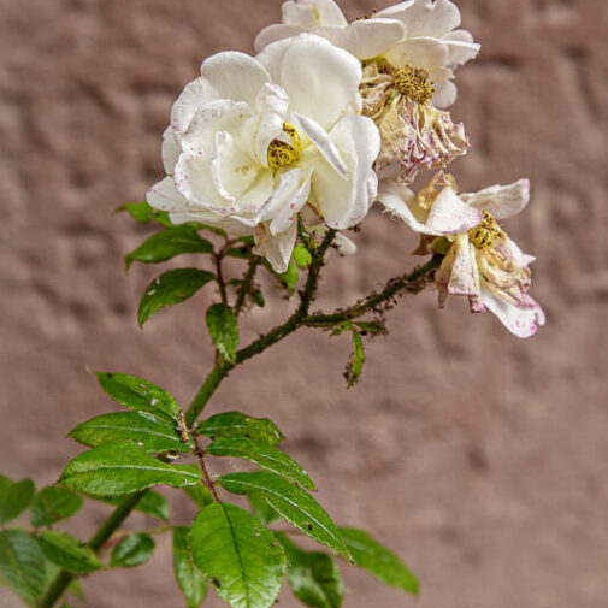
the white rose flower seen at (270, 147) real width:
6.4 cm
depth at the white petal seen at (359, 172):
42.2 cm
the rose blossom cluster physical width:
10.8 cm
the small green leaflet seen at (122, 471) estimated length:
3.8 cm
